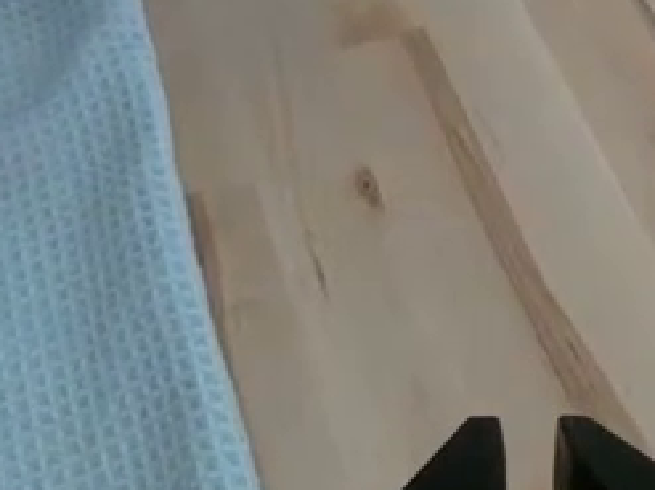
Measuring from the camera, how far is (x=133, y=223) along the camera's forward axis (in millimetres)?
340

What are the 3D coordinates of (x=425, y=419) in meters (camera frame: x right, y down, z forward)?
(0.033, 0.059, 0.288)

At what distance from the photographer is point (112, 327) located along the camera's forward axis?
1.050ft

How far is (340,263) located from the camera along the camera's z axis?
321 mm

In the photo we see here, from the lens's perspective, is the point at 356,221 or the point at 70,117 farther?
the point at 70,117

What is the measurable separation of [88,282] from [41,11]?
13.7 cm

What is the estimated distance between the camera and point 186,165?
1.152 feet

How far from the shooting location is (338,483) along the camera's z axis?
0.282 m

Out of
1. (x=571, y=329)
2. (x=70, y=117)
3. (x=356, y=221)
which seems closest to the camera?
(x=571, y=329)

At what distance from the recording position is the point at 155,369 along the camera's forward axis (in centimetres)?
31.0

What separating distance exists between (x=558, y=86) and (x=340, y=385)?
0.154 m

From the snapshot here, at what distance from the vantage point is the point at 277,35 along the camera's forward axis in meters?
0.379

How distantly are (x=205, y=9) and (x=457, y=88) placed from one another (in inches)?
4.54

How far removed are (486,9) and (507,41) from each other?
0.064 ft

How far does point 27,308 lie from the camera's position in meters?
0.328

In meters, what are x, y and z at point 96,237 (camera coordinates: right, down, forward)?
(-0.084, -0.002, 0.339)

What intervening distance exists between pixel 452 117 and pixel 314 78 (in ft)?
0.196

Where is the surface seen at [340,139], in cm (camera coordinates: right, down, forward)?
(0.6, -4.1, 34.9)

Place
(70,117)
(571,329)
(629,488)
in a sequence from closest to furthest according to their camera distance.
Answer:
(629,488) → (571,329) → (70,117)

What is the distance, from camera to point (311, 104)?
359mm

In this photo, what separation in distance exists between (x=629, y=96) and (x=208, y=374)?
0.652 ft

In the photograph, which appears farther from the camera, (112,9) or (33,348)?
(112,9)

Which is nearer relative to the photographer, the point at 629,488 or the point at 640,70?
the point at 629,488
